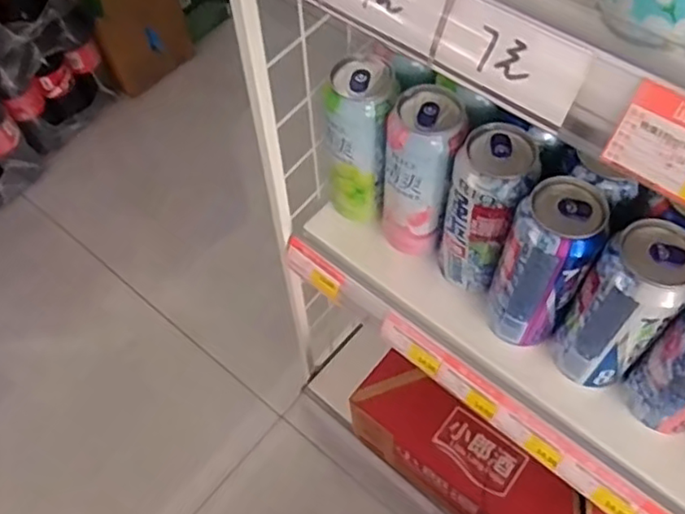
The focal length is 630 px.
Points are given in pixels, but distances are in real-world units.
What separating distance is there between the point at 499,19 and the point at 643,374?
1.098 feet

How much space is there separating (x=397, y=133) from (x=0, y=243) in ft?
3.585

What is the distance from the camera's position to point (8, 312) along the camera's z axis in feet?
4.244

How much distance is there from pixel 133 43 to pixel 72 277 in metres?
0.524

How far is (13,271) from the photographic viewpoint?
1.306 metres

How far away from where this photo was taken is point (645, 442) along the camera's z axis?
57.3 cm

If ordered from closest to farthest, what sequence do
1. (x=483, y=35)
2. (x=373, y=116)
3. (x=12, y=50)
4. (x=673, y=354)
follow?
(x=483, y=35)
(x=673, y=354)
(x=373, y=116)
(x=12, y=50)

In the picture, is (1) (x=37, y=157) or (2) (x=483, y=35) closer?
(2) (x=483, y=35)

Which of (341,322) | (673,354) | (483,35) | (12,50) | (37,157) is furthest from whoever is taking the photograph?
(37,157)

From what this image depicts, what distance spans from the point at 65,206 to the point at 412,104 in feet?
3.541

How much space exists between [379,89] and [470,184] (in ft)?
0.366

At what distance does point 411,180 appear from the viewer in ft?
1.719

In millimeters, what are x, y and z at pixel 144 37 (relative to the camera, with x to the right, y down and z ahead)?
(-432, -478, 1379)

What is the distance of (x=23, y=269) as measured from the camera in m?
1.319

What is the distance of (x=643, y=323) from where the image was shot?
0.437 m

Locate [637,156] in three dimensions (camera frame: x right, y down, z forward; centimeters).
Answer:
(12.3, -4.2, 26.4)

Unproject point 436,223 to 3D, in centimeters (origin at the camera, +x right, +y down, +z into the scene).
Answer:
(8.5, -3.1, 57.2)

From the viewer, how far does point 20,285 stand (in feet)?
4.304

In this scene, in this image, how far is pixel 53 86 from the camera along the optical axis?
131.6 centimetres

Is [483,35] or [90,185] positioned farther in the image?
[90,185]

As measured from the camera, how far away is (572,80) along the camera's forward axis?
271mm

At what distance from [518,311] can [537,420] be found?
10.1 centimetres

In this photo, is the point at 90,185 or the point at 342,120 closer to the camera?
the point at 342,120
